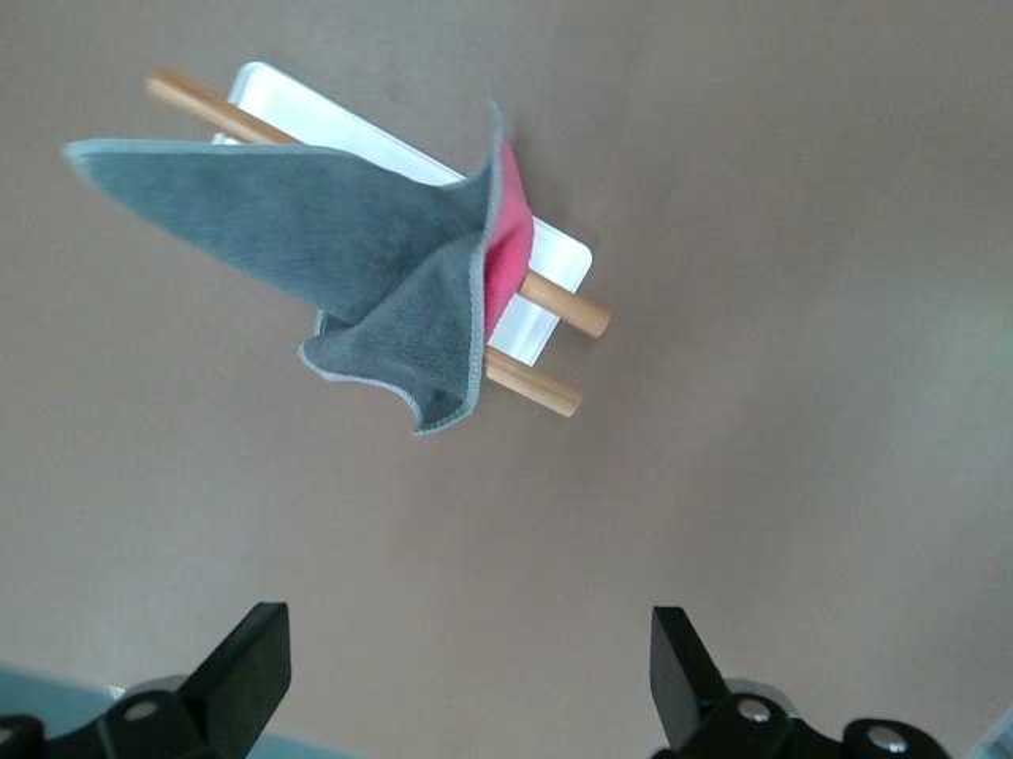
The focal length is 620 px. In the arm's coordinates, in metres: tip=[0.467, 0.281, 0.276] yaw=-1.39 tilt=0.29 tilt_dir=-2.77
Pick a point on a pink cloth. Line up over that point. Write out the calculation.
Pink cloth: pixel (508, 253)
Going straight down, the gripper lands at: (472, 404)
Offset right in the image ≈ 0.020 m
Offset up in the image ≈ 0.073 m
Image right, in the arm's axes = (cos(yaw), sin(yaw)) = (cos(-1.39), sin(-1.39)) = (0.180, -0.984)
Image up, in the arm's axes = (-sin(yaw), cos(yaw)) = (0.984, 0.180)
Move = offset right × image right + offset up × image up = 0.020 × (0.180, -0.984) + 0.073 × (0.984, 0.180) = (0.075, -0.007) m
Target = tip + move = (0.467, 0.281) + (0.075, -0.007) = (0.542, 0.274) m
Distance to move = √(0.075² + (-0.007)²) = 0.075 m
Lined up already (within 0.02 m)? 0.075 ≥ 0.02, so no
